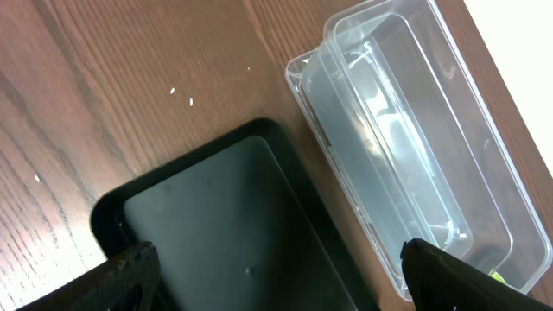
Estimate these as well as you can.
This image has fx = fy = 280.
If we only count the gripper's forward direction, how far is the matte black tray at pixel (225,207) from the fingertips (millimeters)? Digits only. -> 168
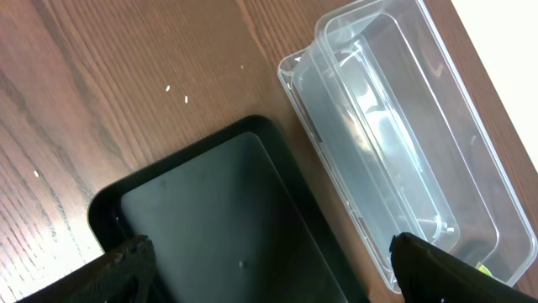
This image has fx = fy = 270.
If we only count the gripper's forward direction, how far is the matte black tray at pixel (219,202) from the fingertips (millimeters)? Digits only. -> 168
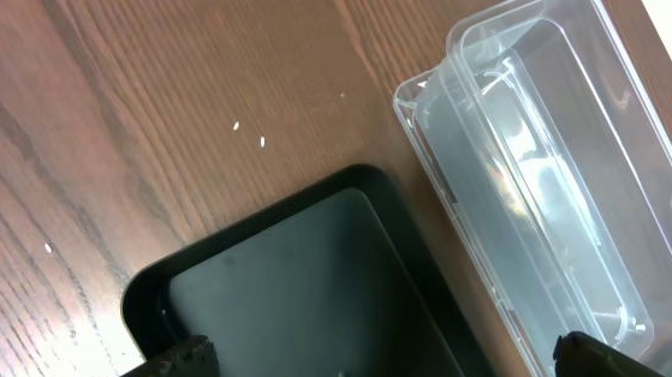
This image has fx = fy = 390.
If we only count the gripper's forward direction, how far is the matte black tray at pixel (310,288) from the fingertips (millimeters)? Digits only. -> 168
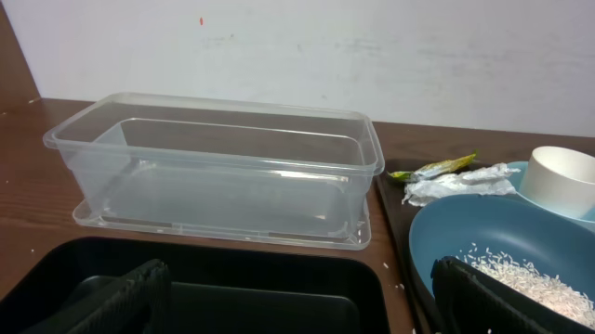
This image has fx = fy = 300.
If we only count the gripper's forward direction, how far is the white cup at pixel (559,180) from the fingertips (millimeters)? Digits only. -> 197
